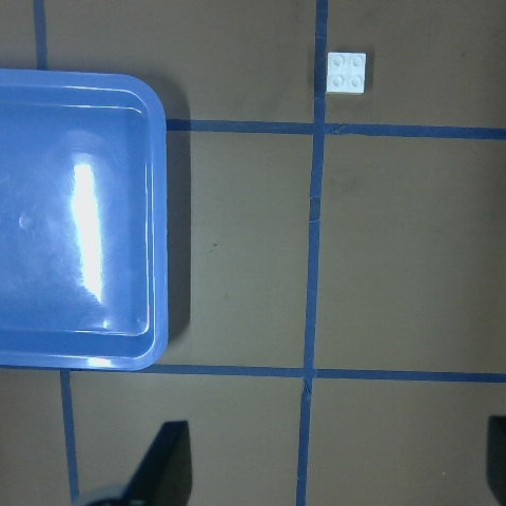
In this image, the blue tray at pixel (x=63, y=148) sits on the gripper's left.
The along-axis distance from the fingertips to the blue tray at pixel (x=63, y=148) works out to 30 cm.
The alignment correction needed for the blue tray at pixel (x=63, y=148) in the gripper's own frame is 23 cm to the left and 12 cm up.
